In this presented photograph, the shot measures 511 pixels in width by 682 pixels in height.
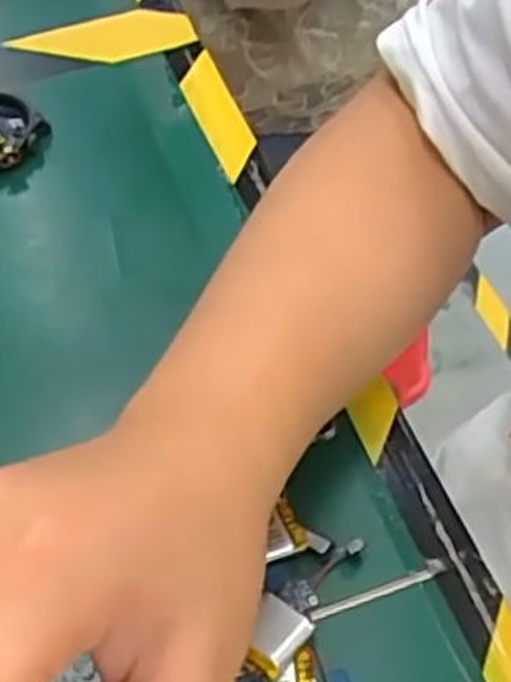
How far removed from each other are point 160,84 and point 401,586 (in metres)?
0.27

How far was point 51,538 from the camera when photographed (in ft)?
0.59

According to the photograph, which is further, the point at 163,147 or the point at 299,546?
the point at 163,147

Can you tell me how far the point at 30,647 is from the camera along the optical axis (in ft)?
0.56

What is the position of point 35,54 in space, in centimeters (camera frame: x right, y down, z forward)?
(-11.5, -14.9, 45.7)

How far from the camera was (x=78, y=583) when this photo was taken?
0.18 metres

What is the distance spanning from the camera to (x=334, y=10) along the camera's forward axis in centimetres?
66.6

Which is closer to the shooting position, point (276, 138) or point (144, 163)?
point (144, 163)

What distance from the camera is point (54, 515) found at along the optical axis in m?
0.19

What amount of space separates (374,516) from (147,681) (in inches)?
5.27

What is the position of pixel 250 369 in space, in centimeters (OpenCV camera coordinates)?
(-0.2, 0.8, 26.1)

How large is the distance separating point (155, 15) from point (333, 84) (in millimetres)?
256

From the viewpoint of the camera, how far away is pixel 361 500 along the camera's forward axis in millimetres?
317

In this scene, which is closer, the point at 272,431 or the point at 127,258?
the point at 272,431

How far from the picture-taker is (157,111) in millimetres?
436

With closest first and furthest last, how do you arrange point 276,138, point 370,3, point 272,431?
point 272,431 < point 370,3 < point 276,138

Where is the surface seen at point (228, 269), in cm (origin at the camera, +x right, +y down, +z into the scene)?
(-0.9, -2.4, 30.5)

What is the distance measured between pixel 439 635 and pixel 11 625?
0.541 ft

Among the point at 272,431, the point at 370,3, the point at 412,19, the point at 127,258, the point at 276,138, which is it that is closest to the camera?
the point at 272,431

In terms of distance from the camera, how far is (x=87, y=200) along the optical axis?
408 millimetres

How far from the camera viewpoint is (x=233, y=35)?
696mm

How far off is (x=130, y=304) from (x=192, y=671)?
22.7cm

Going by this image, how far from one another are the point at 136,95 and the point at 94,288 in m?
0.11
